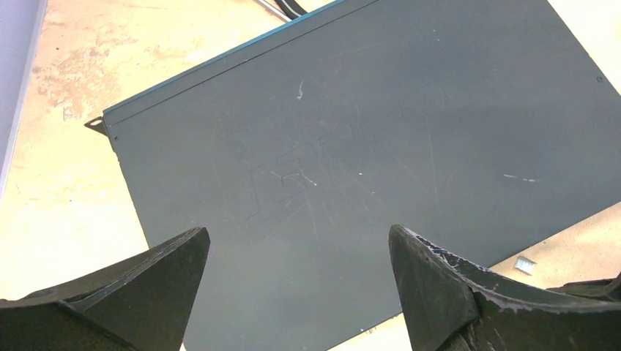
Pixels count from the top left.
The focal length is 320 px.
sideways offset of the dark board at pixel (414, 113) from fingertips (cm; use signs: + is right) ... 9.9
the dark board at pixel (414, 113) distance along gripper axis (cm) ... 15.8
